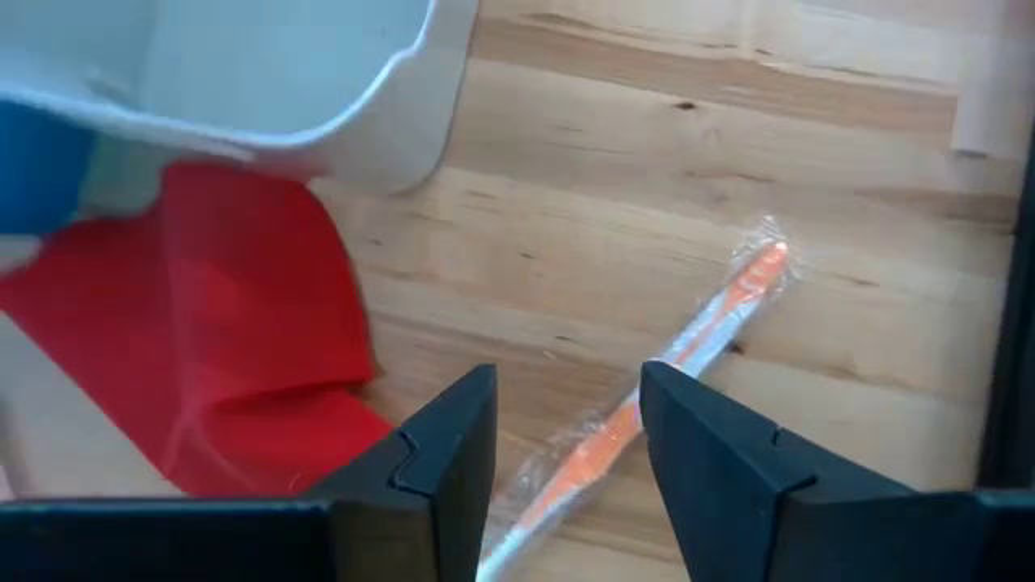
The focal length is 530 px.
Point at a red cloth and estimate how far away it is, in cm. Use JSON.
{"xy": [212, 324], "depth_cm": 17.1}
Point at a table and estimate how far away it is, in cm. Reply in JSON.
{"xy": [680, 146], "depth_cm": 19.1}
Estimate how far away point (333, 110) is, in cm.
19.9
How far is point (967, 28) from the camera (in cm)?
18.6
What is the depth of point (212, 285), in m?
0.173
